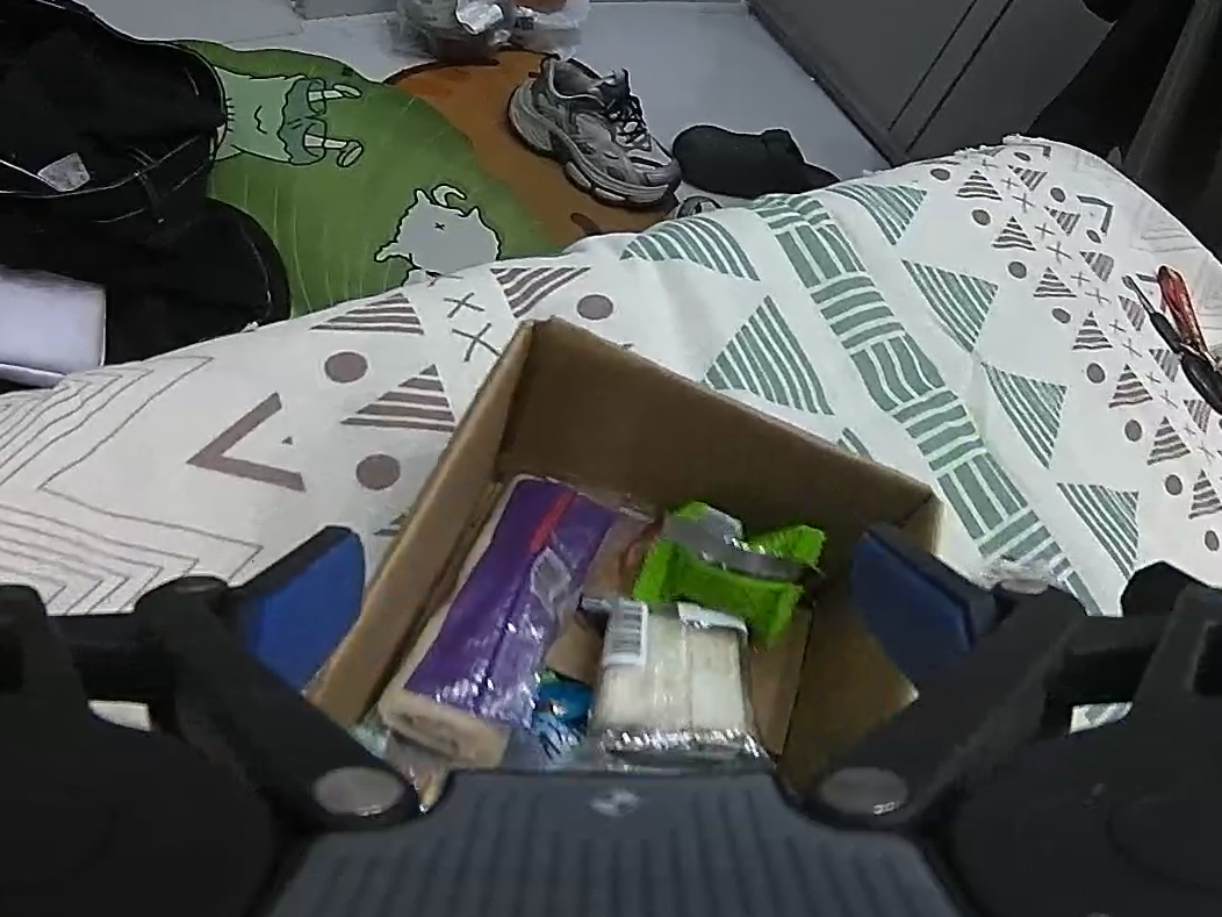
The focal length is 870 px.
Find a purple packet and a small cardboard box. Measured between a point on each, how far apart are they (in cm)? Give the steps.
Purple packet: at (550, 534), depth ≈ 30.3 cm
Small cardboard box: at (568, 408), depth ≈ 31.2 cm
Gap across the image ≈ 4.5 cm
Depth gap = 31.2 - 30.3 = 0.9 cm
Straight-line distance = √(gap across the image² + depth gap²) = √(4.5² + 0.9²) = 4.6 cm
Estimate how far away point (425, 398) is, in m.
0.359
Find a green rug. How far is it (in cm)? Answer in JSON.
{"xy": [368, 193], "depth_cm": 104.9}
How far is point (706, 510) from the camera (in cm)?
31.4
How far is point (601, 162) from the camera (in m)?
1.133
